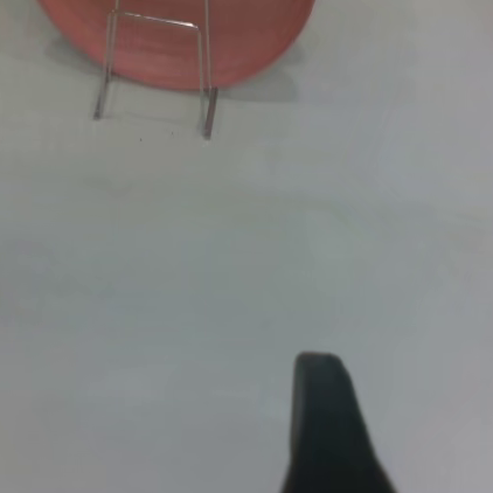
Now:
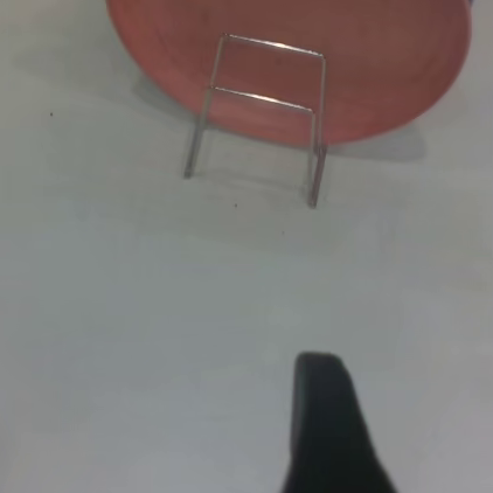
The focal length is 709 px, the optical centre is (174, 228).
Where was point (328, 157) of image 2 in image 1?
[219, 99]
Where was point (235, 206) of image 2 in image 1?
[140, 140]
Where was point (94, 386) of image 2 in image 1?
[18, 290]
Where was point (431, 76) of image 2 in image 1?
[294, 10]
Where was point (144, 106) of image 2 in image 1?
[55, 64]
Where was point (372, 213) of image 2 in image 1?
[257, 142]
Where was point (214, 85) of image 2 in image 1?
[116, 39]
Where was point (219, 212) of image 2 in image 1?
[126, 145]
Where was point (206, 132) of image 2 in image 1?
[112, 83]
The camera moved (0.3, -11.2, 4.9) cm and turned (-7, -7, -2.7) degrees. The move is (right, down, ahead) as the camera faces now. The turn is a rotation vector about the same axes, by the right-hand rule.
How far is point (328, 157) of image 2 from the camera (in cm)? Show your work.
Match in image 1: (219, 99)
Lens distortion: small
With the camera's turn undone = (219, 99) rotated by (7, 7, 2.7) degrees = (318, 9)
Parallax in y = 9 − 157 = -148 px
Pixels from centre = 9 − 228 = -219 px
Depth = (focal length × move down − pixels from centre × move ahead) ÷ parallax = (709 × (-11.2) − (-219) × 4.9) ÷ (-148) = (-7940.8 − (-1073.1)) ÷ (-148) = -6867.7 ÷ (-148) = 46.4 cm
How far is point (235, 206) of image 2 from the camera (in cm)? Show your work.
Match in image 1: (140, 140)
Lens distortion: small
With the camera's turn undone = (140, 140) rotated by (7, 7, 2.7) degrees = (233, 50)
Parallax in y = 50 − 206 = -156 px
Pixels from centre = 50 − 228 = -178 px
Depth = (focal length × move down − pixels from centre × move ahead) ÷ parallax = (709 × (-11.2) − (-178) × 4.9) ÷ (-156) = (-7940.8 − (-872.2)) ÷ (-156) = -7068.6 ÷ (-156) = 45.3 cm
